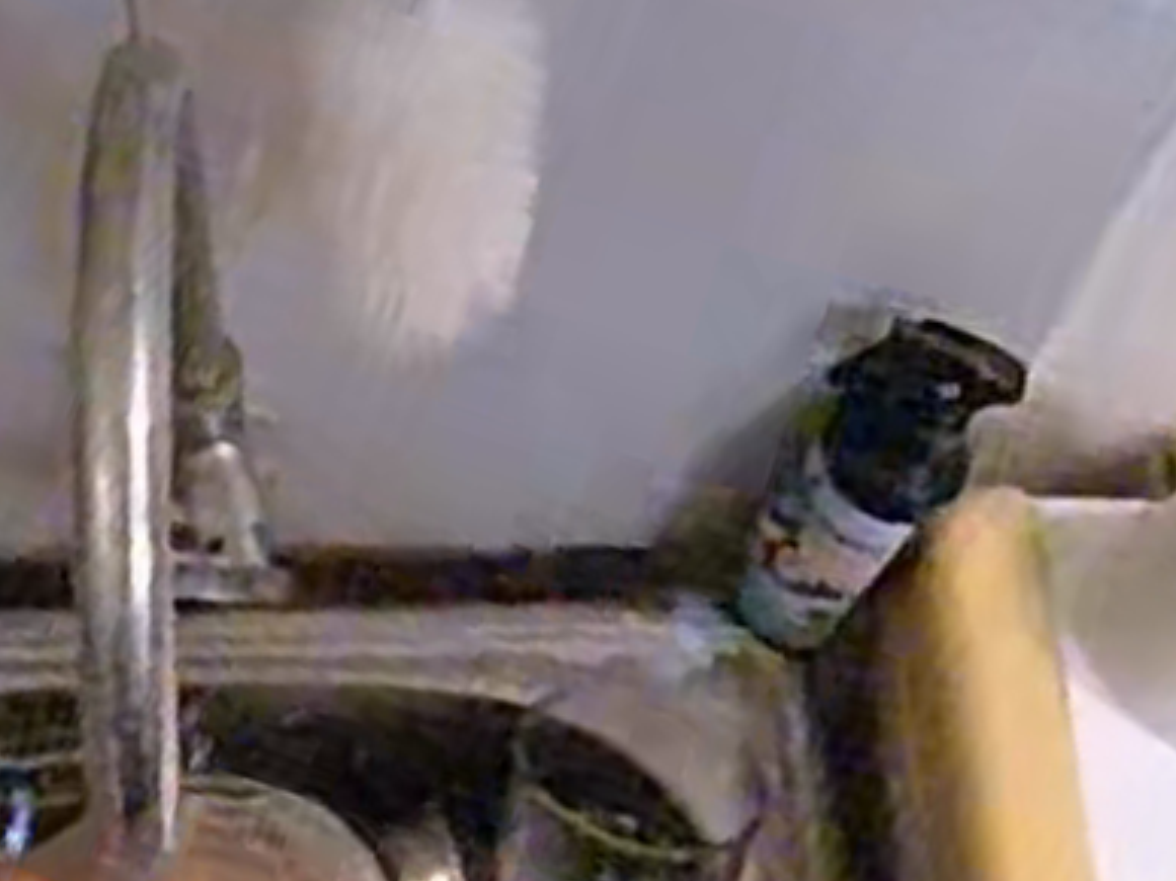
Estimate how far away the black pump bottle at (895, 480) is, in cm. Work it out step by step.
Opposite edges: (964, 327), (759, 638)
True span ≈ 12.6 cm
Span in pixels = √((964 - 759)² + (638 - 327)²) = 372 px
Focal length ≈ 2190 px
Distance from the camera = focal length · true span / span in pixels = 2190 · 12.6 / 372 = 74.2 cm
